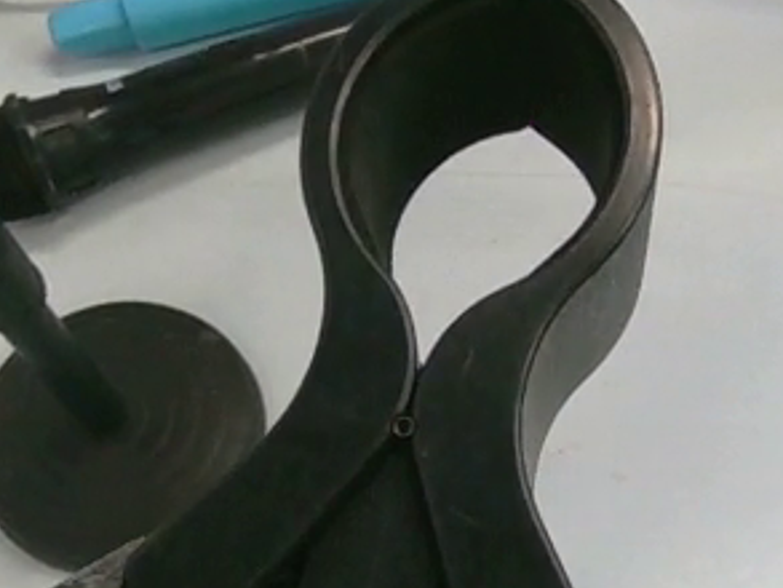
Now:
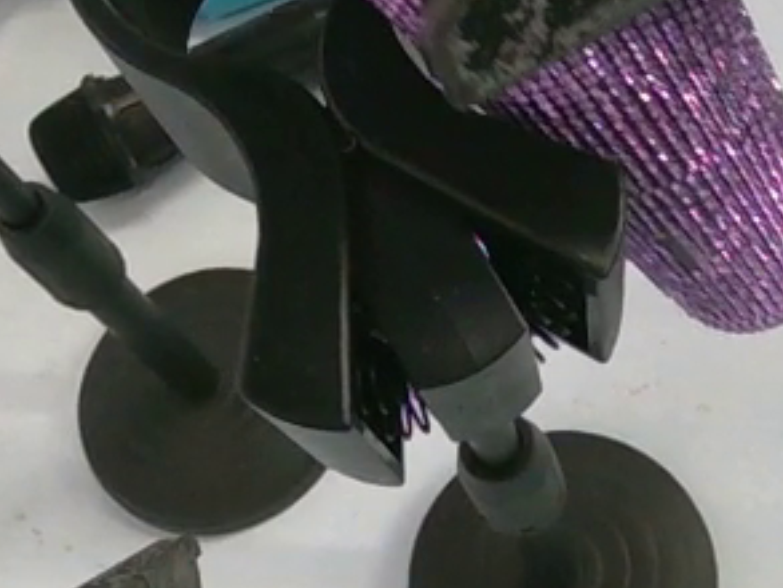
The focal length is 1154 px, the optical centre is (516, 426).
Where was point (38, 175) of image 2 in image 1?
out of view
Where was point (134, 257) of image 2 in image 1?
[52, 283]
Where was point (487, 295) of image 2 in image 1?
moved
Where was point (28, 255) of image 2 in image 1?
out of view
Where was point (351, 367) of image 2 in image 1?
moved
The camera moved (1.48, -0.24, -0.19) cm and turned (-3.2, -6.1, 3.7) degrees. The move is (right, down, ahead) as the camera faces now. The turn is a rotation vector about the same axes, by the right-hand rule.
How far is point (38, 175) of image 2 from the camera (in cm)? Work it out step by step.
In image 1: out of view, so can't triangulate
Depth ≈ 51.1 cm
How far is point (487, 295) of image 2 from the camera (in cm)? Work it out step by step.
In image 1: it moved, so can't triangulate
Depth ≈ 16.9 cm
